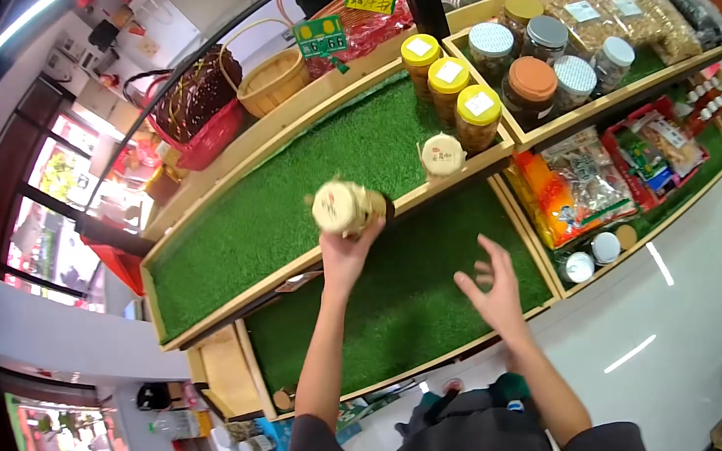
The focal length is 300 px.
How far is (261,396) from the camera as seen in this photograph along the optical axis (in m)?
1.024

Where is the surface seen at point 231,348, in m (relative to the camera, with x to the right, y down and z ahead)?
(-0.673, 0.597, 1.340)

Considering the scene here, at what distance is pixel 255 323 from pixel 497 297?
1085 mm

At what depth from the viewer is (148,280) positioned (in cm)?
87.8

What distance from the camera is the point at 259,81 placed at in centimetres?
95.6

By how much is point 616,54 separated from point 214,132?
1008 mm

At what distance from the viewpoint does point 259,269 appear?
0.734m

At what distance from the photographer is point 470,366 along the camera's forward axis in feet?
4.988

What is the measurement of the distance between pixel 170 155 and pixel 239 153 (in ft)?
1.387

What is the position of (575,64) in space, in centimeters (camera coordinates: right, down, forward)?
(42.3, -34.8, 44.5)

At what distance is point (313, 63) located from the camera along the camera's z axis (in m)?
0.870

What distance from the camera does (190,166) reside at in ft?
2.549

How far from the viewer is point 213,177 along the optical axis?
2.858ft

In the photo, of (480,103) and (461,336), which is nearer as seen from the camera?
(480,103)

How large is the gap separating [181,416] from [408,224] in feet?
7.074

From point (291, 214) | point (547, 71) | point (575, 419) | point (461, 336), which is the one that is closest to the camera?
point (575, 419)

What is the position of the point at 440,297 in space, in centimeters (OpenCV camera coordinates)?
(24.7, 22.5, 91.0)

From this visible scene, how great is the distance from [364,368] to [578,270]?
0.770 meters

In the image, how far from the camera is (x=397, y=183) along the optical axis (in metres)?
0.640

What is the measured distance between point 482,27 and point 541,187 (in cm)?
50.3

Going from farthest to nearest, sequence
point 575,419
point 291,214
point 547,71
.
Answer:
1. point 291,214
2. point 547,71
3. point 575,419

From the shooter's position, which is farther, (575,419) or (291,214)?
(291,214)
